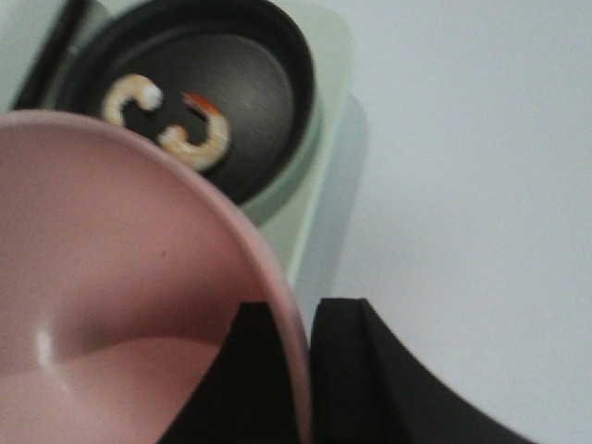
Is the distance from the camera to point (510, 65) smaller than the distance from the camera to point (56, 215)? Answer yes or no.
Answer:
No
Is the distance from the camera to point (184, 211) smaller than the distance from the camera to point (159, 28)? Answer yes or no.
Answer:
Yes
Is the distance from the camera to point (74, 266) smaller than the distance from the camera to point (489, 261)? Answer yes or no.
Answer:
Yes
How far is point (456, 235) from me, looking through this camera?
Answer:
Looks like 30.4 cm.
So how far is point (489, 261) from point (159, 28)?
Answer:
Approximately 26.8 cm.
